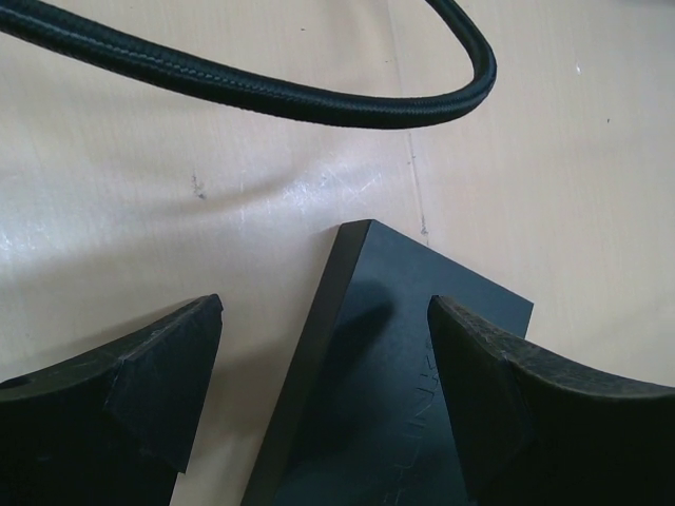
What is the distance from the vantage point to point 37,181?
0.126 metres

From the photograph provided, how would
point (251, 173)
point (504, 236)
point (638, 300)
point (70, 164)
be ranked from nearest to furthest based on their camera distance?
point (70, 164) < point (251, 173) < point (504, 236) < point (638, 300)

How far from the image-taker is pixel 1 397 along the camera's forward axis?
0.062 m

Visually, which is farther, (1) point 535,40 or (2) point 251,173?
(1) point 535,40

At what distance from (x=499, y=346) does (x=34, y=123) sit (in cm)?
14.8

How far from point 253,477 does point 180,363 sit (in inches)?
2.64

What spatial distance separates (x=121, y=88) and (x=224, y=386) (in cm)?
11.0

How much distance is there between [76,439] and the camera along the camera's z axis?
7.0 centimetres

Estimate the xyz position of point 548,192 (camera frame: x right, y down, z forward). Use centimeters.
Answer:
(12.0, -3.8, 23.6)

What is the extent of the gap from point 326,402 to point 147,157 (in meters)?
0.105

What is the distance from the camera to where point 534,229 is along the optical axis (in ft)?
0.756

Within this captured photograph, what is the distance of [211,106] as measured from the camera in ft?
0.493

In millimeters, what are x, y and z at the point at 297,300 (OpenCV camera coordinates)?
(-17, 17, 166)

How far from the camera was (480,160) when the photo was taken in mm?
212

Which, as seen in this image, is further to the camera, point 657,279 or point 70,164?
point 657,279

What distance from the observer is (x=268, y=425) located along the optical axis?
159mm

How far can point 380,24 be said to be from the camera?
0.184 m

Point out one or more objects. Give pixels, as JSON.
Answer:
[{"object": "braided black cable", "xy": [263, 94]}]
